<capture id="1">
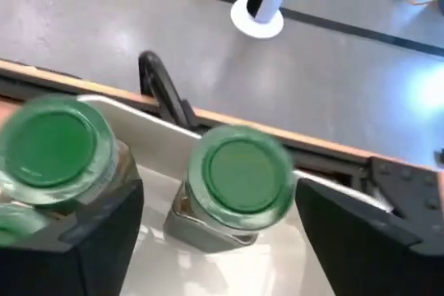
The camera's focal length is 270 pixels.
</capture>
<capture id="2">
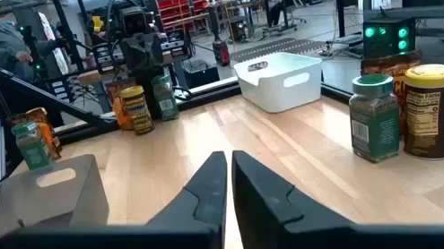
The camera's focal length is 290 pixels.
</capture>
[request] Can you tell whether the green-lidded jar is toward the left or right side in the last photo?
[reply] Right.
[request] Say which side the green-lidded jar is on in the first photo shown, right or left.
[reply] Left.
